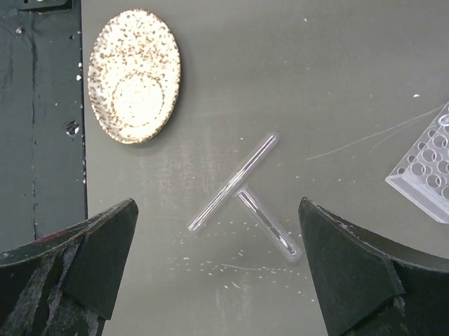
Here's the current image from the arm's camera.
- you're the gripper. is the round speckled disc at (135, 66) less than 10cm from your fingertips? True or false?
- false
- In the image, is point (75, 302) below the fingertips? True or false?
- True.
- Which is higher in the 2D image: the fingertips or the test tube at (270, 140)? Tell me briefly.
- In the 2D image, the test tube at (270, 140) appears higher than the fingertips.
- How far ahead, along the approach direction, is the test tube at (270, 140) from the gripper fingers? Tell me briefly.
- Close to 15.5cm.
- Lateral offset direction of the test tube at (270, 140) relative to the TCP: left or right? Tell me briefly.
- From what I can see, right.
